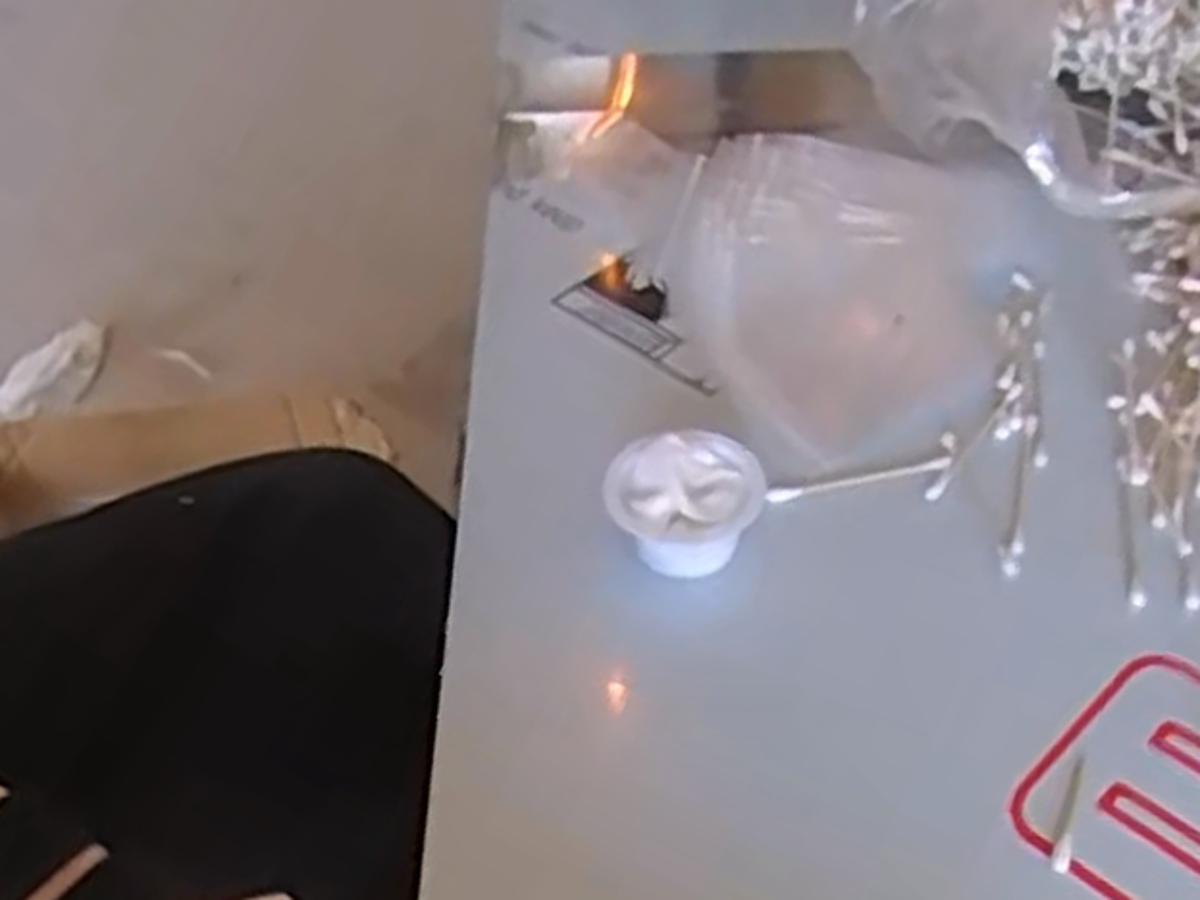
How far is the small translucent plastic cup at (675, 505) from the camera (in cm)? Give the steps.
Opposite edges: (602, 499), (767, 499)
Physical span ≈ 5.8 cm
Apparent span = 767 - 602 = 165 px
Focal length ≈ 1430 px
Distance from the camera = focal length × physical span / apparent span = 1430 × 5.8 / 165 = 50.3 cm
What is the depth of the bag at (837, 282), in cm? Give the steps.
Opposite edges: (661, 276), (1010, 276)
Physical span ≈ 14.6 cm
Apparent span = 1010 - 661 = 349 px
Distance from the camera = focal length × physical span / apparent span = 1430 × 14.6 / 349 = 59.8 cm
